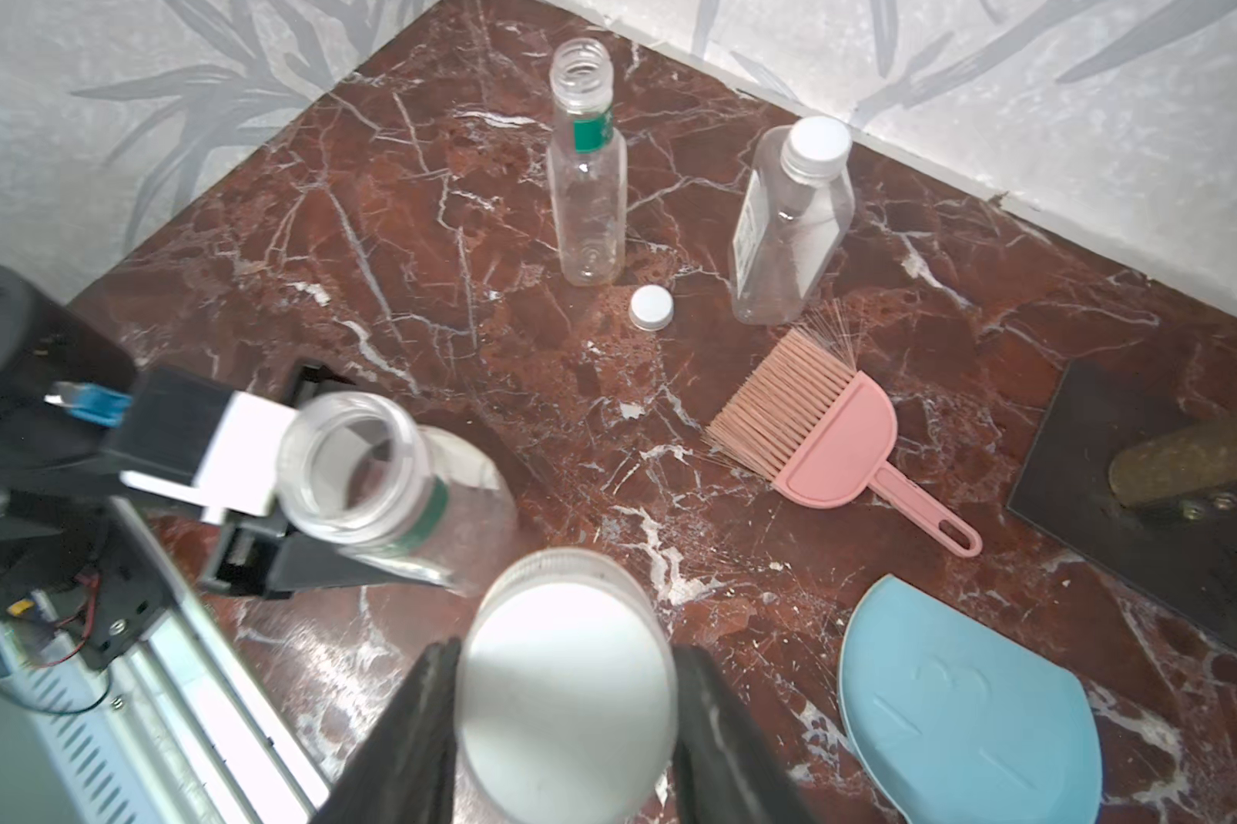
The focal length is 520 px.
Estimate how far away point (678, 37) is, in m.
0.643
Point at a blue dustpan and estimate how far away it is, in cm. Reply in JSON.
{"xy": [967, 710], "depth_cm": 34.4}
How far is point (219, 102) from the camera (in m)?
0.637
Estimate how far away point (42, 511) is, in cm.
24.6
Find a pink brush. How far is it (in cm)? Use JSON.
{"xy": [822, 432], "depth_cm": 42.0}
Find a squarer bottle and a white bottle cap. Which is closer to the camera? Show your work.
Squarer bottle: at (796, 216), depth ≈ 35.8 cm
White bottle cap: at (561, 702), depth ≈ 9.0 cm
Comparison: 9.0 < 35.8
Closer to the camera: white bottle cap
